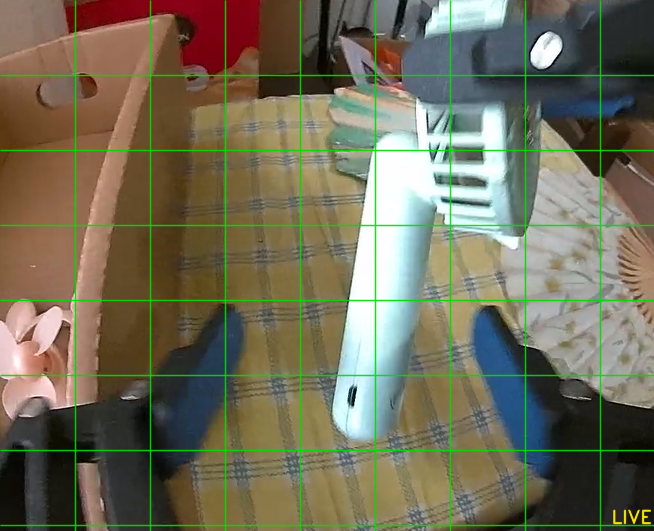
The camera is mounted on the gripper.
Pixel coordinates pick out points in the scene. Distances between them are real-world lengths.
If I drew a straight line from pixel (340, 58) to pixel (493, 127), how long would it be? 27.1 inches.
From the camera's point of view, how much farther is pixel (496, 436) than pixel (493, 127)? 5.0 inches.
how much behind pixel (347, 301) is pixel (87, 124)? 2.2 inches.
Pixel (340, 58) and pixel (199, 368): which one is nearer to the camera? Pixel (199, 368).
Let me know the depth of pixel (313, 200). 11.9 inches.
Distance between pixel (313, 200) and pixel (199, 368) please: 9.0 inches.
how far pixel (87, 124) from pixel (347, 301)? 11.8 inches.
